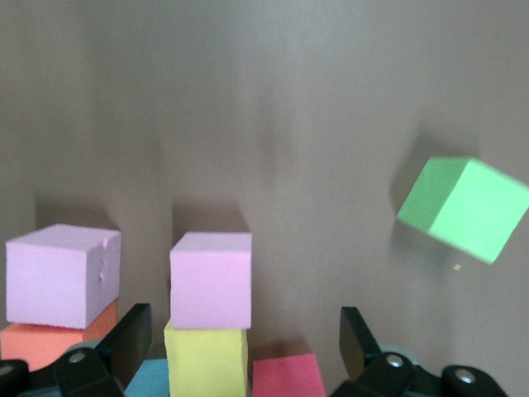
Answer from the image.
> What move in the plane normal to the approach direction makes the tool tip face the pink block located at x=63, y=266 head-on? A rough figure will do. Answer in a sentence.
The alignment correction needed for the pink block located at x=63, y=266 in the end effector's frame is 139 millimetres to the left and 9 millimetres up.
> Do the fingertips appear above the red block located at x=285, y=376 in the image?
Yes.
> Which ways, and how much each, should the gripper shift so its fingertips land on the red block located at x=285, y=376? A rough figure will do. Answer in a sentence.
For the tool tip to get to the red block located at x=285, y=376, move it 27 millimetres to the right, 104 millimetres down and 111 millimetres forward.
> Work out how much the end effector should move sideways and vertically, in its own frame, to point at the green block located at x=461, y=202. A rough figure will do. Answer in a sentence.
Move the gripper 152 millimetres to the right and 56 millimetres up.
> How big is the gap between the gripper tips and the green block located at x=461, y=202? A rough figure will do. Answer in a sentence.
From the end effector fingertips to the green block located at x=461, y=202 it is 177 millimetres.
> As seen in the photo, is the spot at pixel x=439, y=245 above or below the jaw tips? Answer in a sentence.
The spot at pixel x=439, y=245 appears above the jaw tips in the photo.
